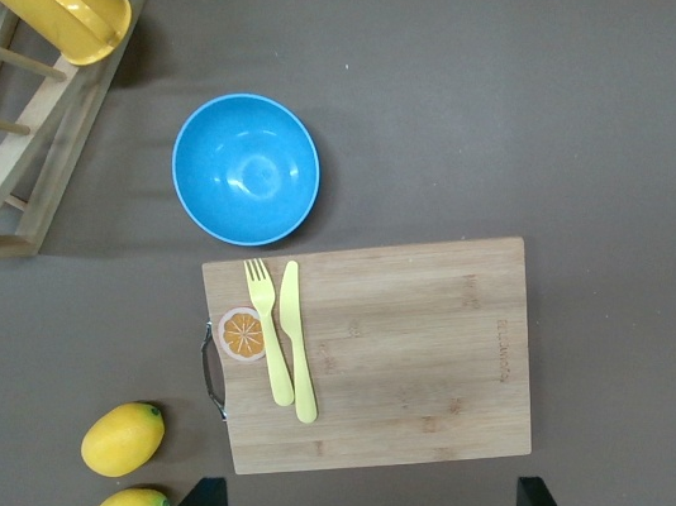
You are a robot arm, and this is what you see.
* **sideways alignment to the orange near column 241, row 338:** left by 16.0 centimetres
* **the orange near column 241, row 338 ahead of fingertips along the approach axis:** 34.7 centimetres
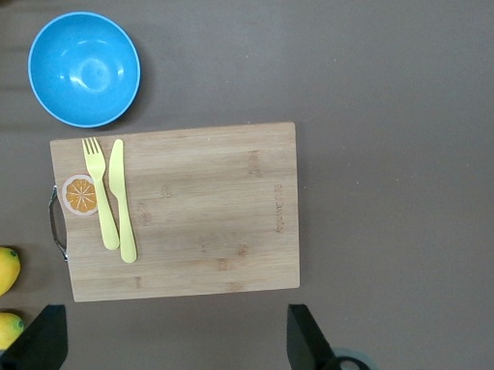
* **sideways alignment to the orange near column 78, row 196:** left by 15.8 centimetres
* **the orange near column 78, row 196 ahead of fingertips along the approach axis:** 34.8 centimetres
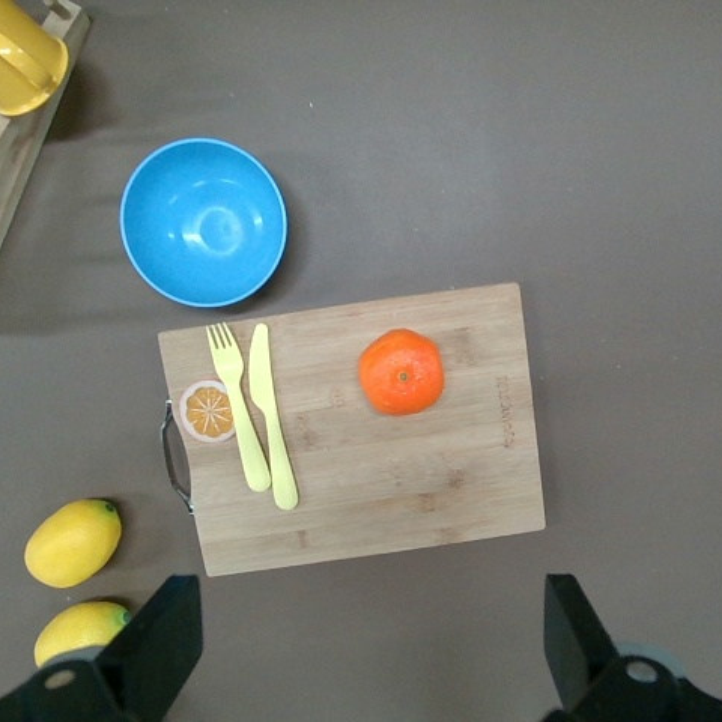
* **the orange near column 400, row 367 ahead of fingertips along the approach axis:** 31.4 centimetres
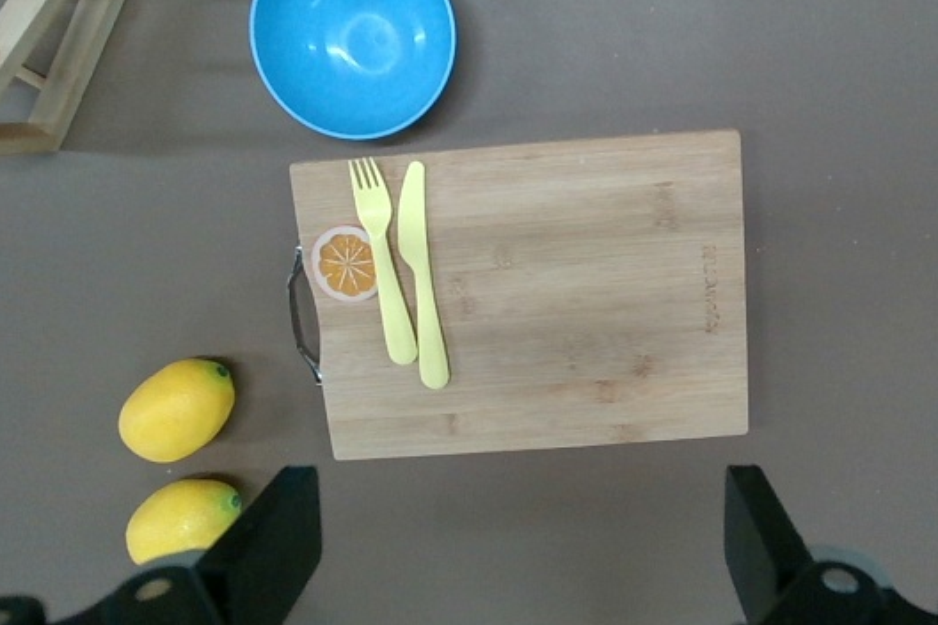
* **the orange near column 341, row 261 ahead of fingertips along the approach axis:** 34.8 centimetres
